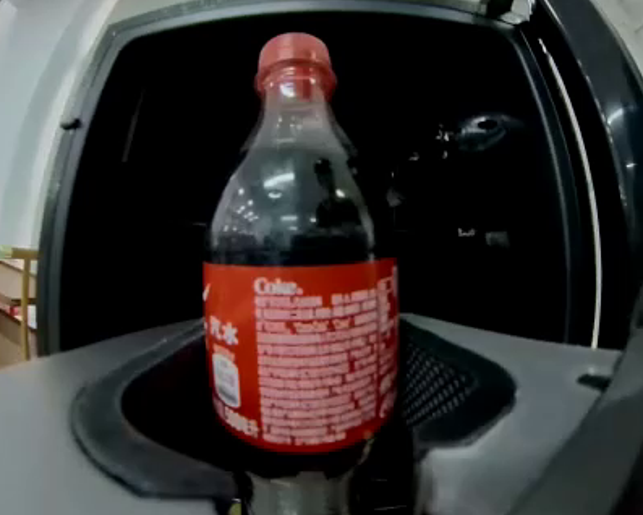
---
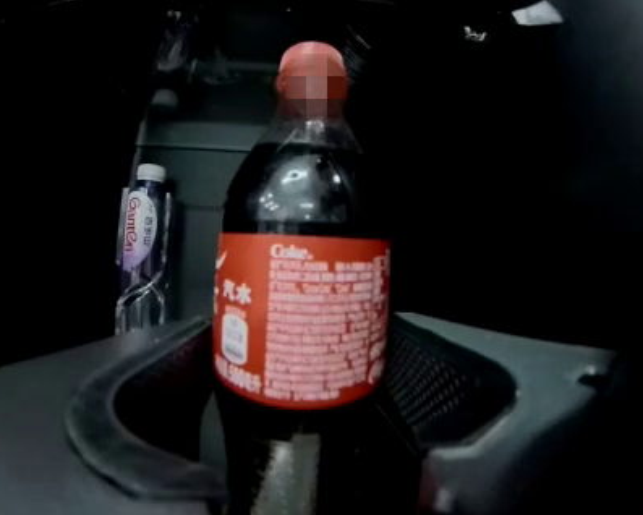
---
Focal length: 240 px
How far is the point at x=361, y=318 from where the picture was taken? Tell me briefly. Maybe 7.1 centimeters.
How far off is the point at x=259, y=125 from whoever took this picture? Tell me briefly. Close to 26.2 centimeters.
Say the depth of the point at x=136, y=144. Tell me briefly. I'd say 22.5 centimeters.
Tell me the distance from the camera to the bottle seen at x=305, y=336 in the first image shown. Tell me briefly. I'd estimate 6.2 centimeters.
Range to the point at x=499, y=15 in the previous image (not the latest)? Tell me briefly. It's about 10.7 centimeters away.
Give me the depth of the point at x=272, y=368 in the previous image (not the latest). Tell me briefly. Around 6.6 centimeters.
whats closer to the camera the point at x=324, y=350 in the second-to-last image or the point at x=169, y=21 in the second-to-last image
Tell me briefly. The point at x=324, y=350 in the second-to-last image is closest.
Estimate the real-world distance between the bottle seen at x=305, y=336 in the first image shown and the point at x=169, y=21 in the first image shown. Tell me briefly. Close to 22.9 centimeters.
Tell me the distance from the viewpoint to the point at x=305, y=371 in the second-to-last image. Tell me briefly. I'd estimate 6.6 centimeters.
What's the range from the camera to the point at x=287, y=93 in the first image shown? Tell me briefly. The depth is 7.2 centimeters.
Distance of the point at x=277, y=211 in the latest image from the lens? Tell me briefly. Depth: 6.5 centimeters.
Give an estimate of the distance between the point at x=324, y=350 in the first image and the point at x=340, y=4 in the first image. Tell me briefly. Just about 20.1 centimeters.
